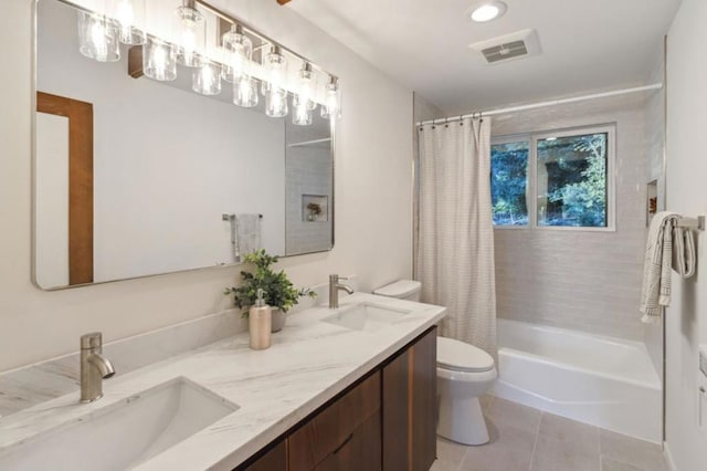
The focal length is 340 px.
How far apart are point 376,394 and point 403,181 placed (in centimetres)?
175

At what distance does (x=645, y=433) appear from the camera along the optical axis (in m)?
2.04

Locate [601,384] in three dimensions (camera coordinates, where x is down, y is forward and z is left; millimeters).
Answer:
(944, 2168, -1576)

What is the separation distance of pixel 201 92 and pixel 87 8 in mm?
374

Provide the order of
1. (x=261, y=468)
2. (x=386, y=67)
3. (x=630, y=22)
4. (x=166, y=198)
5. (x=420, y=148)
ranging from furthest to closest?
(x=420, y=148) > (x=386, y=67) > (x=630, y=22) > (x=166, y=198) > (x=261, y=468)

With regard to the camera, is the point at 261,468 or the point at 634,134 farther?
the point at 634,134

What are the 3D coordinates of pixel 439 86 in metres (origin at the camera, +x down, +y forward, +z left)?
(-1.16, 2.66, -0.67)

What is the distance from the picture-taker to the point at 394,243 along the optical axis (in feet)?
8.31

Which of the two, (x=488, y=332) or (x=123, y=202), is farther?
(x=488, y=332)

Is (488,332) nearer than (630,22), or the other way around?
(630,22)

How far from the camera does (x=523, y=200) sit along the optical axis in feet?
10.4

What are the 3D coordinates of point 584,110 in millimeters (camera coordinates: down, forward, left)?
(-1017, 2768, -1878)

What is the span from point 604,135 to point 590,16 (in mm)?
1409

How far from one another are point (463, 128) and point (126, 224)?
2.26 metres

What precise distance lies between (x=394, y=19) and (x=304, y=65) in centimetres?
55

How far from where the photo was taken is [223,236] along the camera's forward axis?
4.46 ft

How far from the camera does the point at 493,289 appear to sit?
98.5 inches

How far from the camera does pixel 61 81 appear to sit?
955 mm

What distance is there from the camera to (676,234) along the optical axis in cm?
146

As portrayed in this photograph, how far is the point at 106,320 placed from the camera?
1.03m

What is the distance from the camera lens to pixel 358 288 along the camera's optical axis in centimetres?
215

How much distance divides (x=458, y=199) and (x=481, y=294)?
726mm

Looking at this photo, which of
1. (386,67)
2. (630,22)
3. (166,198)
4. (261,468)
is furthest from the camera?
(386,67)
